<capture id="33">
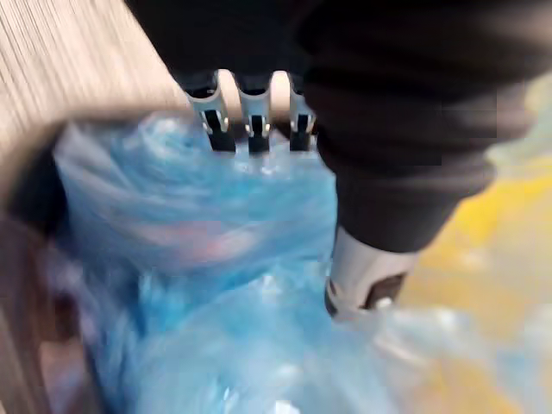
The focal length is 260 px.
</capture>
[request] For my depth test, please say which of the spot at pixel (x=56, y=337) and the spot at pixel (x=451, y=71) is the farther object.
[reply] The spot at pixel (x=56, y=337).
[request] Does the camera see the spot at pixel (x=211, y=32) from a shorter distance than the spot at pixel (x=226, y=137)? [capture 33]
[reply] Yes.
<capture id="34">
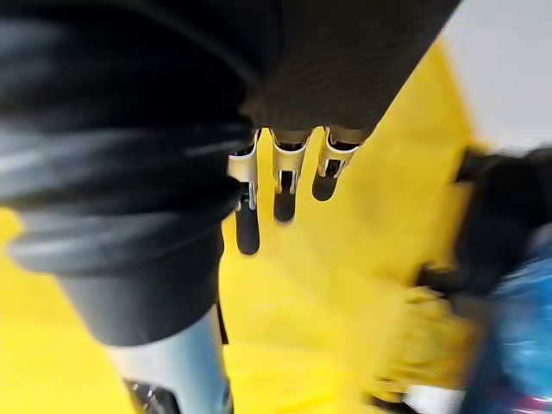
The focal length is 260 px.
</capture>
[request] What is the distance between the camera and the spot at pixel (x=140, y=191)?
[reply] 4.7 centimeters.
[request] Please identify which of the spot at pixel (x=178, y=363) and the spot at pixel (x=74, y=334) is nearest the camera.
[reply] The spot at pixel (x=178, y=363).
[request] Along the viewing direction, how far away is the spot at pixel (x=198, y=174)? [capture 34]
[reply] 5.2 centimeters.
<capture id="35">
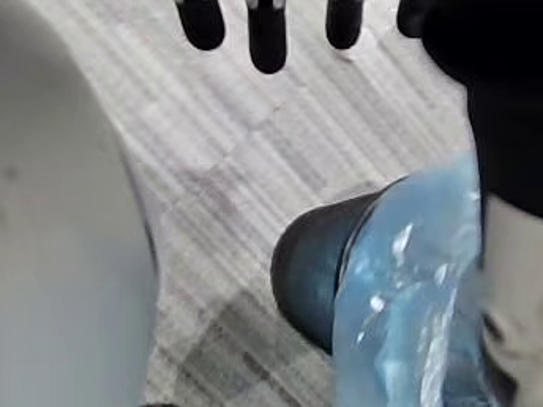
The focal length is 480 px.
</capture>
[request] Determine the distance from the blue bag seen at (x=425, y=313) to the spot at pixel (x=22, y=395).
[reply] 21.8 centimeters.
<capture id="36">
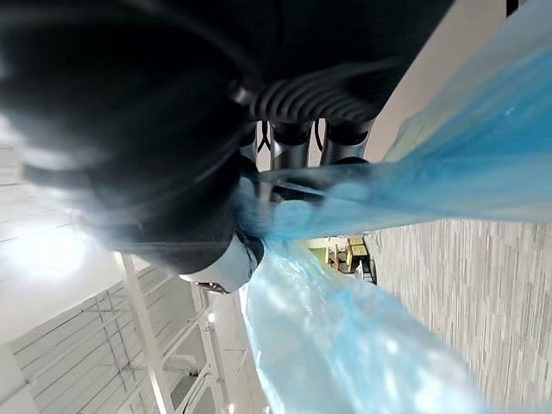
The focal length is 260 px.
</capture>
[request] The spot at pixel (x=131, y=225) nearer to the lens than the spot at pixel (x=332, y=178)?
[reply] Yes.
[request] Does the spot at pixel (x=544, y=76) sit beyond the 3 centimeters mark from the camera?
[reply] Yes.
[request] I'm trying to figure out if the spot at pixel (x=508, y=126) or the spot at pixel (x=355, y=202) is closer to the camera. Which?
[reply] The spot at pixel (x=508, y=126).
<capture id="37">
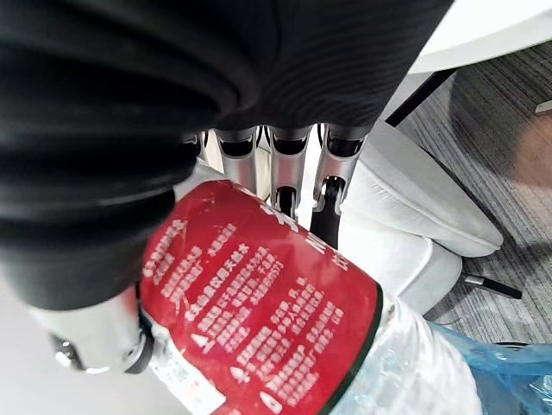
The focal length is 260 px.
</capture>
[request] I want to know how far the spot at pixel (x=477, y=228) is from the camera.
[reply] 41.0 centimeters.
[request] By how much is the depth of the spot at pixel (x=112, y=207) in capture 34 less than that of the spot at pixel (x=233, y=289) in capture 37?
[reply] 2.9 centimeters.
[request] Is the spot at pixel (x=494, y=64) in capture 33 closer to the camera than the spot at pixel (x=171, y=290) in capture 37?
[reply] Yes.
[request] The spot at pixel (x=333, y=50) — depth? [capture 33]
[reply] 5.1 centimeters.
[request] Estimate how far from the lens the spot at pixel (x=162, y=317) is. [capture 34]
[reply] 5.7 centimeters.
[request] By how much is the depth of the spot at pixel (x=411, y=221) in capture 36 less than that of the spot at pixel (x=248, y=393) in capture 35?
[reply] 52.3 centimeters.
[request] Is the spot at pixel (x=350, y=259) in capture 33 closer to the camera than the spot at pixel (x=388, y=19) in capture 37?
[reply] No.
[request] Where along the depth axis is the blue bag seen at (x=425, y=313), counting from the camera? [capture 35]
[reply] 30.0 centimeters.
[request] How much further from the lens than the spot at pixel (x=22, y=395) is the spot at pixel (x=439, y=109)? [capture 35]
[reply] 53.8 centimeters.
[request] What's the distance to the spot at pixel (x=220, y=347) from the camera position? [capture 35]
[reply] 60.0 centimeters.
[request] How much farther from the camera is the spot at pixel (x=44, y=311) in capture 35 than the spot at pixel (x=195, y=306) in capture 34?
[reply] 12.0 centimeters.
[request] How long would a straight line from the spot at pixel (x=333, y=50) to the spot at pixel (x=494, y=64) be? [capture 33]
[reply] 3.0 centimeters.
